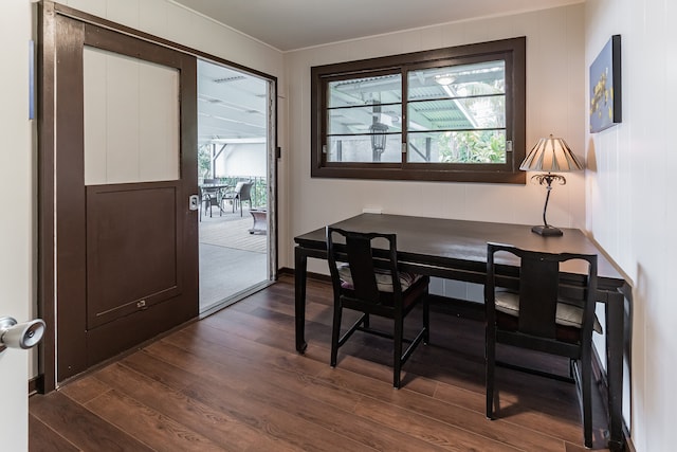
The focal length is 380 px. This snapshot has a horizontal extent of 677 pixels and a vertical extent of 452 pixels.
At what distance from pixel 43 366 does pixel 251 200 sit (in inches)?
385

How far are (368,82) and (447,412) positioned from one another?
2.94 m

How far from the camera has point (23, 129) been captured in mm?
731

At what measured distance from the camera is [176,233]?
2.88 meters

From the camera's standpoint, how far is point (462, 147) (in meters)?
3.28

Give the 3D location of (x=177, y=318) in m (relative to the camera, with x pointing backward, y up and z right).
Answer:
(-2.94, -0.70, -1.23)

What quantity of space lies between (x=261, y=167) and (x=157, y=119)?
1150 centimetres

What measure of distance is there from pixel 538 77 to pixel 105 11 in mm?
2994

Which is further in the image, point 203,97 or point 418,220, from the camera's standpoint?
point 203,97

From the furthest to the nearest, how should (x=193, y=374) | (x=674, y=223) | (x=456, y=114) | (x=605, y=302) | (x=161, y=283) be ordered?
(x=456, y=114)
(x=161, y=283)
(x=193, y=374)
(x=605, y=302)
(x=674, y=223)

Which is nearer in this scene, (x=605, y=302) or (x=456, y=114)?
(x=605, y=302)

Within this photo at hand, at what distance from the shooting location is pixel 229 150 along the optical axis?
14.8 meters

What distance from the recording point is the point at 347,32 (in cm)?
343

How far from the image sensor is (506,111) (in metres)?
3.08

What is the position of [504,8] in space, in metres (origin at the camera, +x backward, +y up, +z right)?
(-2.90, 1.64, 1.25)

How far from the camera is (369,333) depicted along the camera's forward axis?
2762 mm

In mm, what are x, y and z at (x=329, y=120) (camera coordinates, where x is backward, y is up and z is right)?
(-3943, 1085, -92)

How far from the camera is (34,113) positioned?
201 cm

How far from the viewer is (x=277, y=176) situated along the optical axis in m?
3.99

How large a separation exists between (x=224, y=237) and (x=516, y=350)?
567cm

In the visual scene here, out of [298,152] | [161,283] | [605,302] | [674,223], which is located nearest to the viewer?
[674,223]

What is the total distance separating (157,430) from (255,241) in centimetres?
494

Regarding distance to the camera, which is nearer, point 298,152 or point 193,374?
point 193,374
